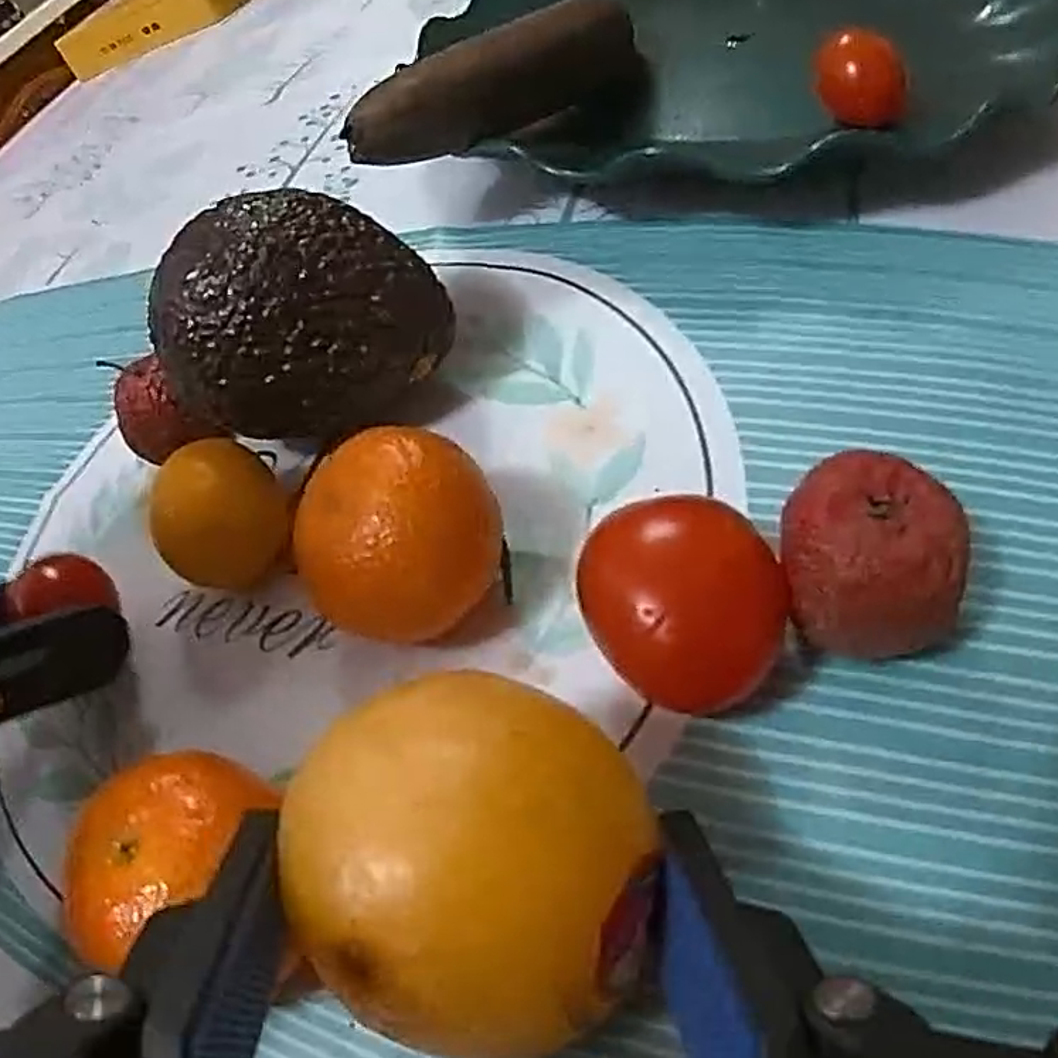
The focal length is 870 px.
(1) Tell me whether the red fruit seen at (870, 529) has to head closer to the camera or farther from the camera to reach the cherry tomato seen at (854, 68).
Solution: farther
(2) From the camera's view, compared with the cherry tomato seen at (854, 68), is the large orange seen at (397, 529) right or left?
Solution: left
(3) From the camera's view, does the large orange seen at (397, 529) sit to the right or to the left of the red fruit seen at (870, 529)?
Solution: left
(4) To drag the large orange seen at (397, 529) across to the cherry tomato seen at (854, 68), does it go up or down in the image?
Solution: up
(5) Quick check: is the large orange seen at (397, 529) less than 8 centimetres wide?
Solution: Yes
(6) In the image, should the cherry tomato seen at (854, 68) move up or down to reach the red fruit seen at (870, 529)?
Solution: down
